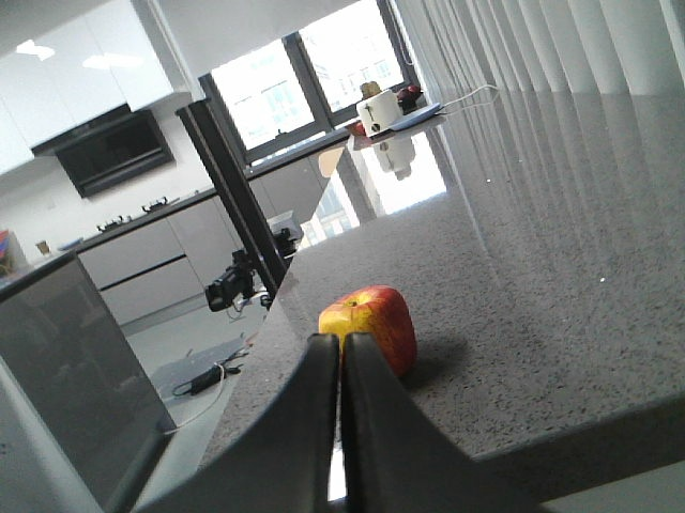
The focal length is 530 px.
Which object lies further away from the lens, the spot at pixel (607,37) or the pale toaster-like appliance at (379,109)? Answer in a sentence.
=> The pale toaster-like appliance at (379,109) is deeper.
Find the depth of the spot at pixel (405,296). Use centimetres. A rough figure will do. Tell me briefly.
=> Roughly 54 cm.
Estimate the true distance between the pale toaster-like appliance at (379,109) and the spot at pixel (511,336). Use centimetres. A rough figure will do. Answer in a sentence.
=> It's about 199 cm.
Do you think the spot at pixel (373,110) or the spot at pixel (511,336) is closer to the camera? Answer in a sentence.
=> It's the spot at pixel (511,336).
I'd like to know the distance between the spot at pixel (405,296) and the spot at pixel (664,383). Use centimetres. A rough figure will do. Tell me briefly.
=> Roughly 28 cm.
Which object has the greater depth, the spot at pixel (242,223) or the spot at pixel (664,383)? Answer in a sentence.
=> The farther one is the spot at pixel (242,223).
Let me know whether the spot at pixel (393,383) is farther from the camera than 5 cm.
=> yes
